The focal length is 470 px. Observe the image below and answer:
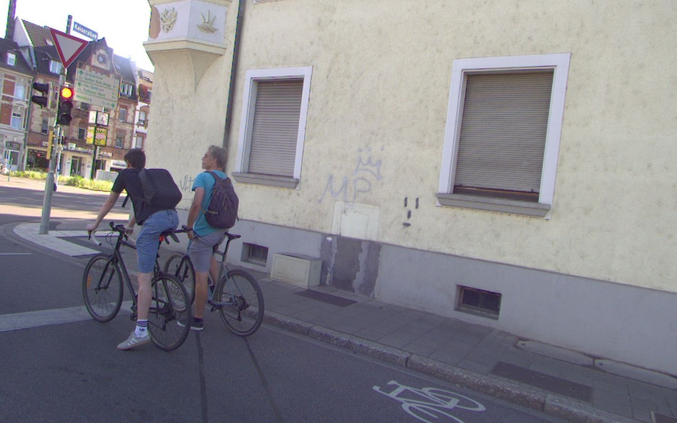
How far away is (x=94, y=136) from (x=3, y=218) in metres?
23.0

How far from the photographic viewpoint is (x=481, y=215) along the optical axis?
259 inches

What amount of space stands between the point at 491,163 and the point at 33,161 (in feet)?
208

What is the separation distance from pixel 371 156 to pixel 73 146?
59340 millimetres

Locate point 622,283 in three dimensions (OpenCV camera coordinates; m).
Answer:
(3.43, 0.84, 5.73)

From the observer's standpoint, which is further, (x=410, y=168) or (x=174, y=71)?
(x=174, y=71)

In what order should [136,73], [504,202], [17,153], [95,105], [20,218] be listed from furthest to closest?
[136,73] → [17,153] → [20,218] → [95,105] → [504,202]

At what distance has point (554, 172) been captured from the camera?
614cm

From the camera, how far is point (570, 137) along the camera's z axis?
6.08 metres

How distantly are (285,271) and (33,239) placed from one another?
5669 mm

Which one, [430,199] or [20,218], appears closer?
[430,199]

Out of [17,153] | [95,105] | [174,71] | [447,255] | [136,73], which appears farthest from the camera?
[136,73]

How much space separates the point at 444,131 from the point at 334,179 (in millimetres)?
1964

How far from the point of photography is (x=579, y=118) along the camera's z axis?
6033 mm

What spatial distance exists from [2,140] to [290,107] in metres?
56.9

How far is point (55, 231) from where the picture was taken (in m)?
10.7

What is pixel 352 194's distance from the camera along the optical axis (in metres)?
7.59

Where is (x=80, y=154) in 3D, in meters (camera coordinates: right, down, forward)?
(-32.20, -6.90, 57.26)

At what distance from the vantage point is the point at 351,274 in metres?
7.46

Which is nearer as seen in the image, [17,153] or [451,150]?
[451,150]

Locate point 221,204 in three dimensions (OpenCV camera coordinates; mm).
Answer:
(-1238, -73, 4898)

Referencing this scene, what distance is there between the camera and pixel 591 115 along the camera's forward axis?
5976 millimetres

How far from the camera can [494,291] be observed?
251 inches
